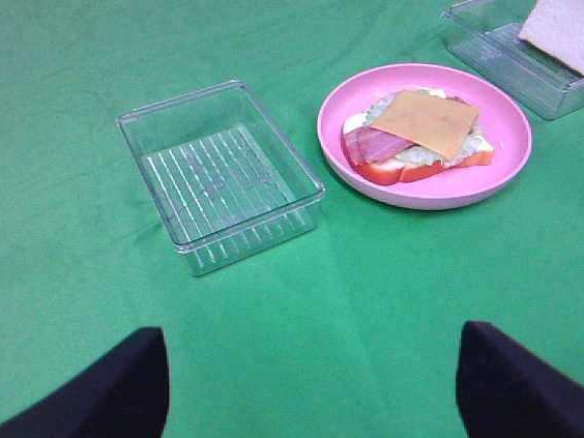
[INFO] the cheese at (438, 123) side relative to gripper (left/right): right
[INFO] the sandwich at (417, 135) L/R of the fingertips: right
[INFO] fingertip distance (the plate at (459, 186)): 16.0 in
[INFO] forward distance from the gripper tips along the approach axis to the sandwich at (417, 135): 15.6 in
